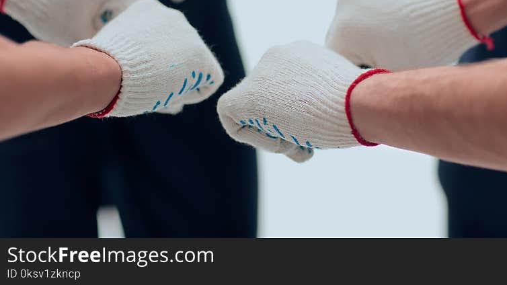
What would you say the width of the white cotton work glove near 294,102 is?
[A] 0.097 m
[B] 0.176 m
[A]

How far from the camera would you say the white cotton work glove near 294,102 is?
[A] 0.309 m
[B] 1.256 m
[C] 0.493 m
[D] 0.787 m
[D]

